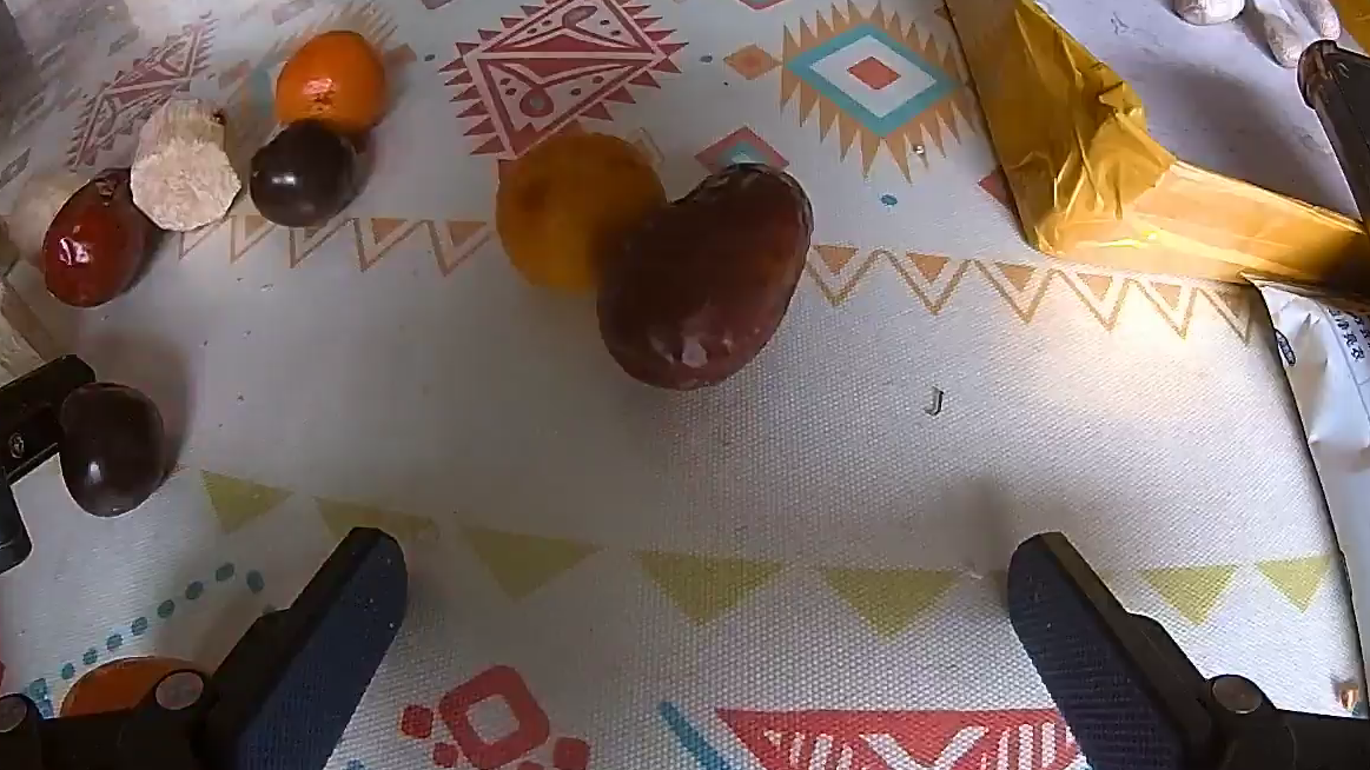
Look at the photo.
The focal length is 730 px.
### How far do you reckon the yellow box seen at x=1100, y=192 is from the dark fruit seen at x=701, y=283?
0.083 meters

### Does the width of the dark fruit seen at x=701, y=283 exceed 0.01 meters?
yes

